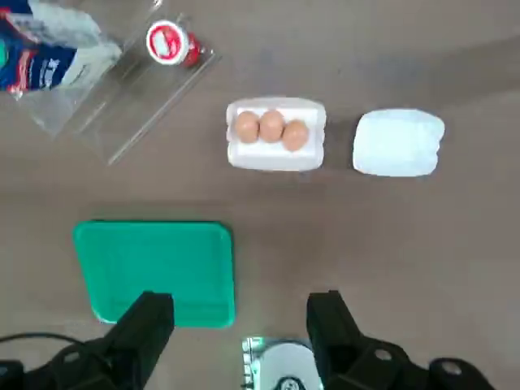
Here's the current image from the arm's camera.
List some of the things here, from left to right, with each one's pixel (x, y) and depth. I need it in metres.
blue white plastic package: [43, 46]; 0.328 m
clear plastic tray: [111, 114]; 0.580 m
white container lid: [167, 43]; 0.432 m
green plastic tray: [191, 262]; 0.678 m
brown egg: [246, 125]; 0.540 m
white food container: [260, 155]; 0.568 m
brown egg: [271, 123]; 0.539 m
brown egg: [296, 133]; 0.543 m

